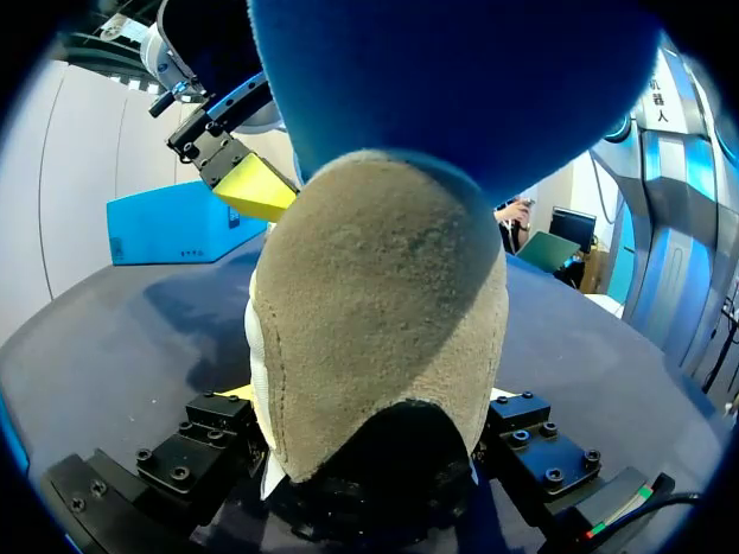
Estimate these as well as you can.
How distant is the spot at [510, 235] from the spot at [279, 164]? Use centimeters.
The distance of the spot at [279, 164] from the spot at [510, 235] is about 223.0 centimetres.

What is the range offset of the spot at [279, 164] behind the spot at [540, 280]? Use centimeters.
How much farther the spot at [279, 164] is than the spot at [540, 280] from the camera: 192.4 centimetres.

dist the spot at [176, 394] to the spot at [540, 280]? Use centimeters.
The straight-line distance between the spot at [176, 394] and the spot at [540, 280] is 51.6 centimetres.

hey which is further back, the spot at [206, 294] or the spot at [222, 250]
Of the spot at [206, 294] and the spot at [222, 250], the camera is farther from the spot at [222, 250].

